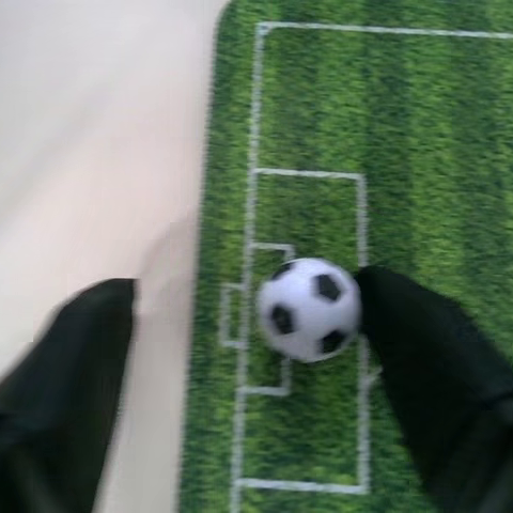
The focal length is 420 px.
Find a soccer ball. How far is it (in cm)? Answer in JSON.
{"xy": [308, 301], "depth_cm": 8.5}
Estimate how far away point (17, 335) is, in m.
0.106
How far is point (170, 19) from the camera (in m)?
0.125
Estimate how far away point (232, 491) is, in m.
0.092
